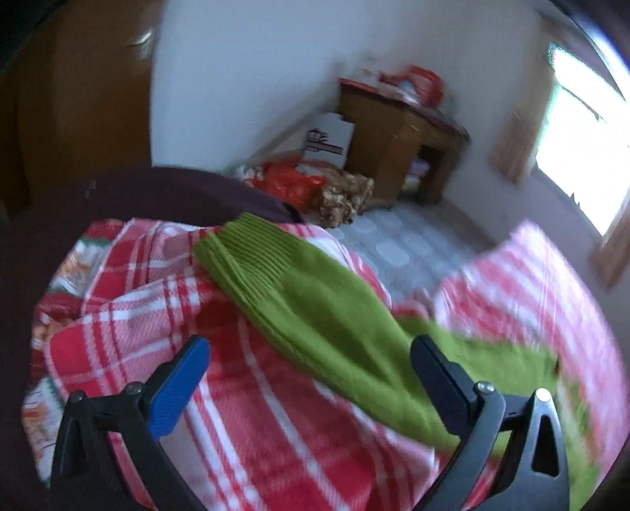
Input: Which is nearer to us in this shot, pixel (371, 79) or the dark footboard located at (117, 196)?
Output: The dark footboard located at (117, 196).
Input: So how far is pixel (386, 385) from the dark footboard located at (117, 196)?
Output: Around 381mm.
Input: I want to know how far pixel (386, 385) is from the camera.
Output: Around 138mm.
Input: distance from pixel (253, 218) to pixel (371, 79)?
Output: Around 1614mm.
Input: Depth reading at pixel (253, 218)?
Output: Around 204mm.
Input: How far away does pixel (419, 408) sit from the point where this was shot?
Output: Around 127mm.
